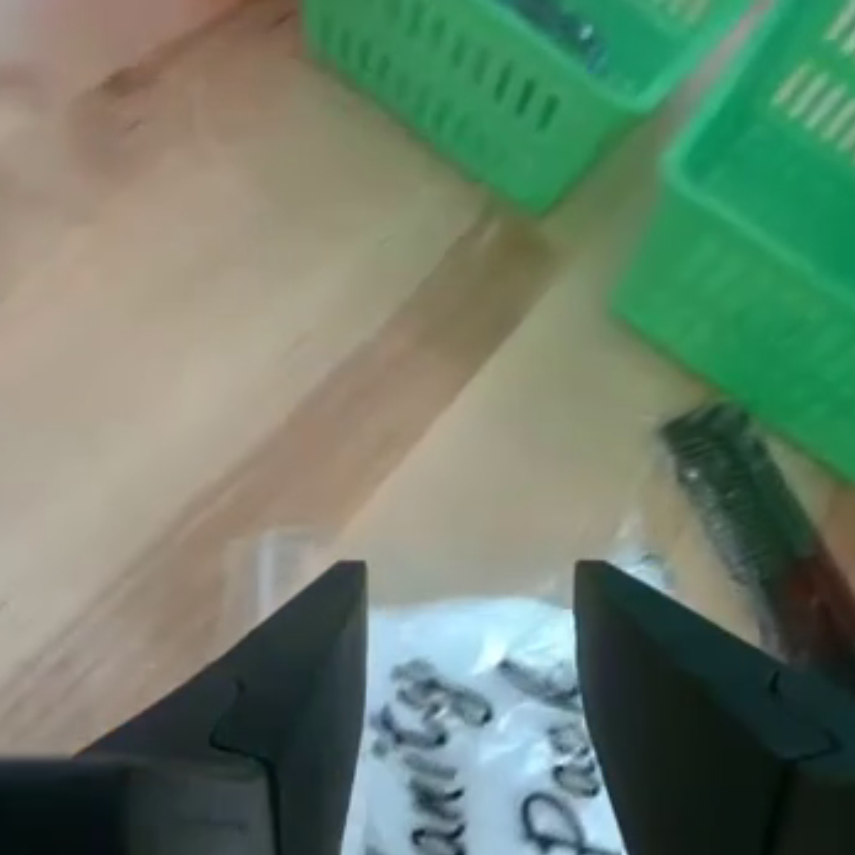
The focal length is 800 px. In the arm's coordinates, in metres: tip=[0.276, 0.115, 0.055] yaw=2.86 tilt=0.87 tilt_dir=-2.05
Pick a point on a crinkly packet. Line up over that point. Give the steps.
Crinkly packet: at (477, 735)
Spot straight below the gripper: (422, 653)
Error right in the picture ≈ 0.010 m
Error up in the picture ≈ -0.014 m
Picture right, in the arm's axes = (cos(yaw), sin(yaw)) = (cos(2.86), sin(2.86)) = (-0.961, 0.278)
Picture up, in the arm's axes = (-sin(yaw), cos(yaw)) = (-0.278, -0.961)
Move = error right * picture right + error up * picture up = 0.010 * (-0.961, 0.278) + (-0.014) * (-0.278, -0.961) = (-0.006, 0.016) m
Goal = tip + move = (0.276, 0.115) + (-0.006, 0.016) = (0.270, 0.131) m
Distance to move = sqrt((-0.006)^2 + 0.016^2) = 0.017 m
Lined up before the move (within 0.02 m)? 0.017 < 0.02, so yes
